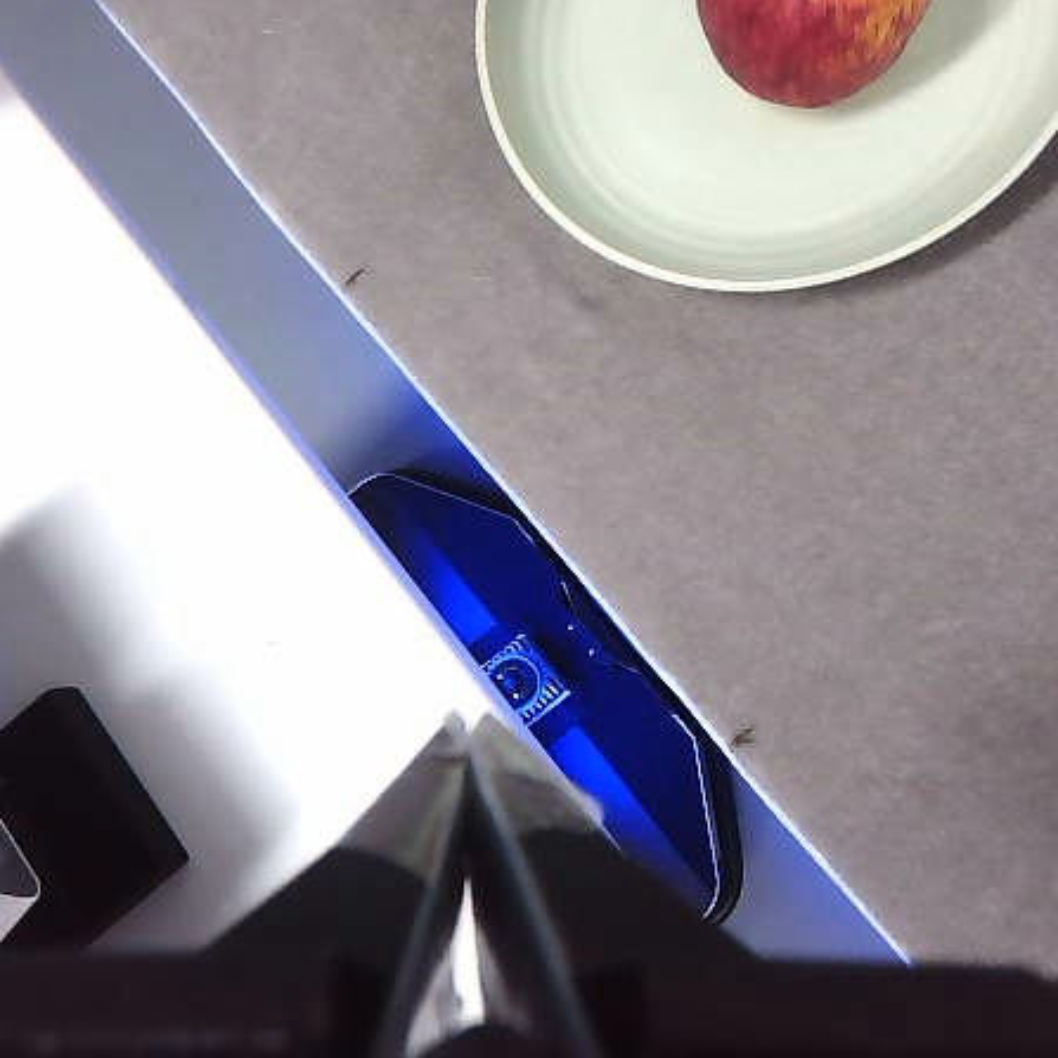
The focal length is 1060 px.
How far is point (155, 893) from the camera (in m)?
0.39
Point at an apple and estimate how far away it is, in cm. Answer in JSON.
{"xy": [813, 31], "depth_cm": 31.5}
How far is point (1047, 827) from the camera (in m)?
0.33
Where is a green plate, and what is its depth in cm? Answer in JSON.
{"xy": [689, 181], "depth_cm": 37.7}
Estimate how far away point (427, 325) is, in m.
0.40
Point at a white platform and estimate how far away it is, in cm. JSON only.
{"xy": [50, 500], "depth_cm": 41.9}
